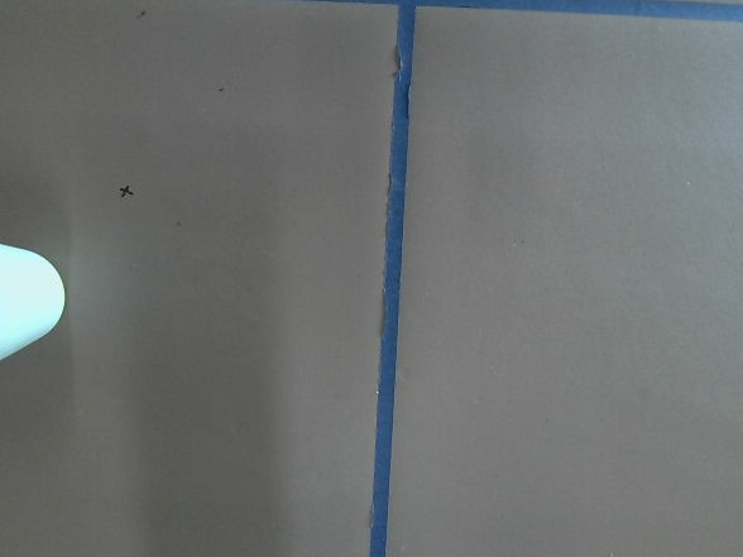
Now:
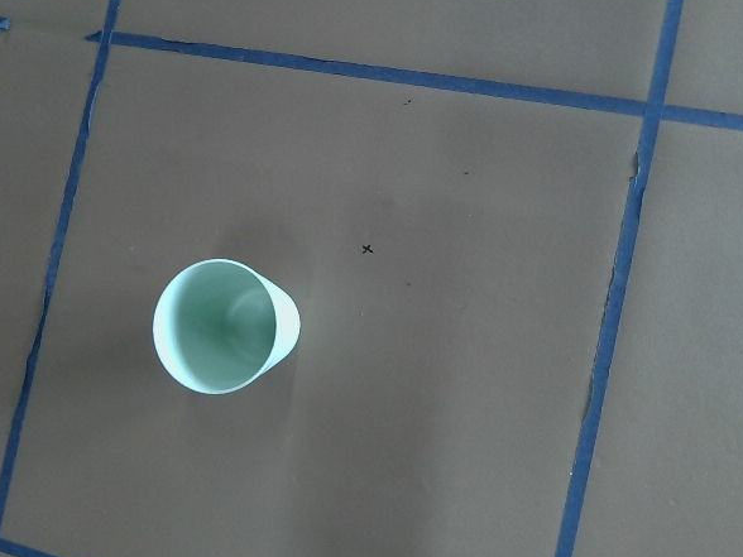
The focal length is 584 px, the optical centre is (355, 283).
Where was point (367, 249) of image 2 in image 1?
[125, 191]
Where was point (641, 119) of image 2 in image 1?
[396, 7]
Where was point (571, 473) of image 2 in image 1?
[378, 390]
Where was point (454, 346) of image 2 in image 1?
[240, 283]
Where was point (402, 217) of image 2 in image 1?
[159, 150]
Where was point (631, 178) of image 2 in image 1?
[394, 74]
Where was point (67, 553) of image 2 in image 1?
out of view
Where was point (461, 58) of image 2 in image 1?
out of view
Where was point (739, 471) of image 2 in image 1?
[534, 358]
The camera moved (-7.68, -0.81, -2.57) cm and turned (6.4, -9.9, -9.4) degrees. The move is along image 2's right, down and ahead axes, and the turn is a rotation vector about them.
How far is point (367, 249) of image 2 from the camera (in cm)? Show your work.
Match in image 1: (125, 191)
Lens distortion: small
With the camera's turn undone = (125, 191) rotated by (-6.4, 9.9, 9.4) degrees = (249, 234)
Shift in x = 249 - 367 = -118 px
Pixels from centre = 249 - 355 = -106 px
Depth = (focal length * move right - pixels from centre * move ahead) / shift = (584 * (-7.68) - (-106) * (-2.57)) / (-118) = (-4485.12 - 272.42) / (-118) = -4757.54 / (-118) = 40.3 cm
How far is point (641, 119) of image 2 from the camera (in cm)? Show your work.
Match in image 1: (396, 7)
Lens distortion: small
With the camera's turn undone = (396, 7) rotated by (-6.4, 9.9, 9.4) degrees = (535, 94)
Shift in x = 535 - 641 = -106 px
Pixels from centre = 535 - 355 = 180 px
Depth = (focal length * move right - pixels from centre * move ahead) / shift = (584 * (-7.68) - 180 * (-2.57)) / (-106) = (-4485.12 - (-462.6)) / (-106) = -4022.52 / (-106) = 37.9 cm
